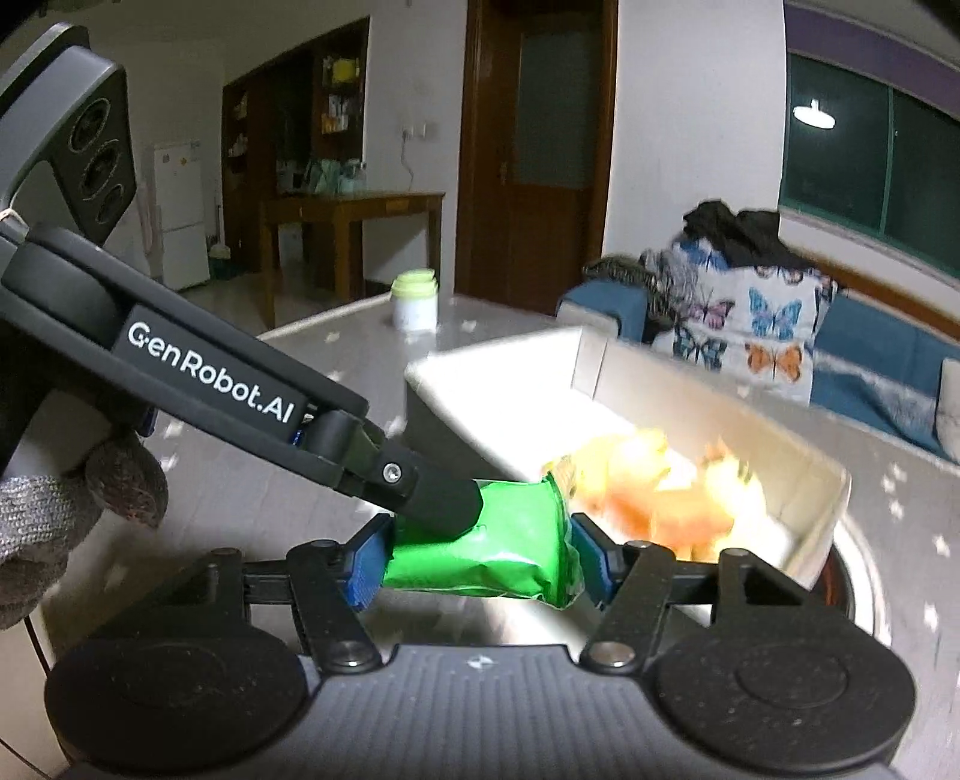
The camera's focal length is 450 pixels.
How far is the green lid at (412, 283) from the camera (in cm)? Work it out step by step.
Real size ≈ 5.8 cm
Opposite edges: (392, 284), (436, 282)
Size in pixels = √((436 − 392)² + (284 − 282)²) = 44 px
Distance = focal length × real size / size in pixels = 450 × 5.8 / 44 = 59.3 cm
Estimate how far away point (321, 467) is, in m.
0.083
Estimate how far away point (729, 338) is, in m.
1.347
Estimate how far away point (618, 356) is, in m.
0.386
